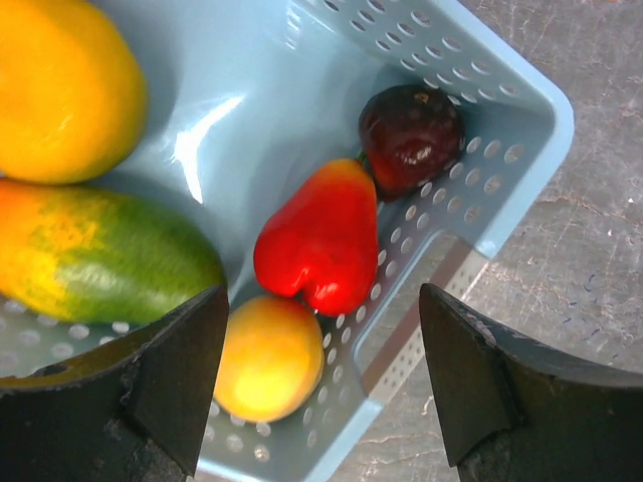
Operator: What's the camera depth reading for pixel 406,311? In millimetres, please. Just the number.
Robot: 179
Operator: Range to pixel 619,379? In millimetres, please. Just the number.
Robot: 62
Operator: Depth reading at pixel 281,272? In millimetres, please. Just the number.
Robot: 180
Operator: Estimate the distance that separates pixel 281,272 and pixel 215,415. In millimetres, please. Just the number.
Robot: 81
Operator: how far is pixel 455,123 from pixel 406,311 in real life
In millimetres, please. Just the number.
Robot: 90
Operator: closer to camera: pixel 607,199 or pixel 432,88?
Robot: pixel 432,88
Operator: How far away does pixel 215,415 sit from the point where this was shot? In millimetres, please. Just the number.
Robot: 194
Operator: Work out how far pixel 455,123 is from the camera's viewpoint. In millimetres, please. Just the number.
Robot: 181
